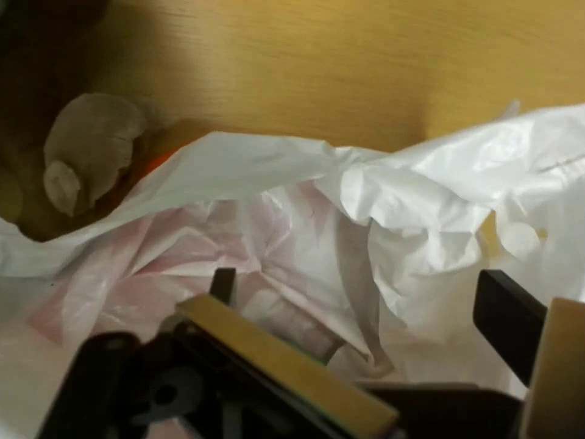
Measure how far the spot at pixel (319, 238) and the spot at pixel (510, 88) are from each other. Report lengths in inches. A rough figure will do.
9 in.
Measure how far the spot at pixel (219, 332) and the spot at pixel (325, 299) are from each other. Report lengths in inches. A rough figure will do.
8 in.
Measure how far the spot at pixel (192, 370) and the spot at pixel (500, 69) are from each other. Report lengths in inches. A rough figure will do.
15 in.
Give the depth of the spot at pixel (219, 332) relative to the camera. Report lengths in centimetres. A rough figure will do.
11 cm.
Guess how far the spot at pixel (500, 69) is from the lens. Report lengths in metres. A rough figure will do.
0.38 m.
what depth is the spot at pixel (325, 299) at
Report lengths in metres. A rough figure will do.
0.32 m.
